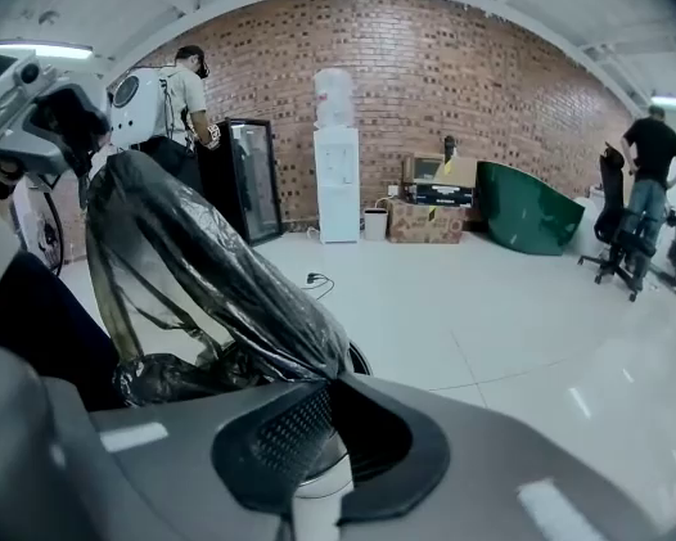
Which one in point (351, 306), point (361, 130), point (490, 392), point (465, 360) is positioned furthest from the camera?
point (361, 130)

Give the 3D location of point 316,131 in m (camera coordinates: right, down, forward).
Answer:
(-0.144, -0.960, 1.182)

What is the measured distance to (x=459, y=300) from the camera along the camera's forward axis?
2.721ft

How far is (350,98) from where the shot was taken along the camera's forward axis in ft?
3.79

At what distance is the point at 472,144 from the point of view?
1.46m

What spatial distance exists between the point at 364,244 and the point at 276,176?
106.8 cm

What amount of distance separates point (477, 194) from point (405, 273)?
1354mm

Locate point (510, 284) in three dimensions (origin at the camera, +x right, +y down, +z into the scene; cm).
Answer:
(100.9, 7.4, 91.2)

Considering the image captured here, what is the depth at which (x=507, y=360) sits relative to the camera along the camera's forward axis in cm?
50.4

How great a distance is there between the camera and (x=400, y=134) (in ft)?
4.91

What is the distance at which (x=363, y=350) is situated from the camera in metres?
0.62

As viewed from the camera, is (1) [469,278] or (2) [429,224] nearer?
(1) [469,278]

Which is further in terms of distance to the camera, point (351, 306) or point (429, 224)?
point (429, 224)

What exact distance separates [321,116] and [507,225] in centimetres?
172.7

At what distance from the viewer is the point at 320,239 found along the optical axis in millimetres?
1559

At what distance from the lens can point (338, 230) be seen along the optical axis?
1.52 m

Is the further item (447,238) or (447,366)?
(447,238)

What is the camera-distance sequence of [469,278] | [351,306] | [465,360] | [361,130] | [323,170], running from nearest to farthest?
[465,360] → [351,306] → [469,278] → [323,170] → [361,130]

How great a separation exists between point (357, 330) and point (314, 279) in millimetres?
410

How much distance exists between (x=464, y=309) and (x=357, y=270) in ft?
1.99

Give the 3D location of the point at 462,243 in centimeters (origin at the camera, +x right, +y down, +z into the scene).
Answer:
(107.3, -24.1, 151.4)

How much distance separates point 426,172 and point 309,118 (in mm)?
1102

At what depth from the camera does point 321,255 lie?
137.3 cm
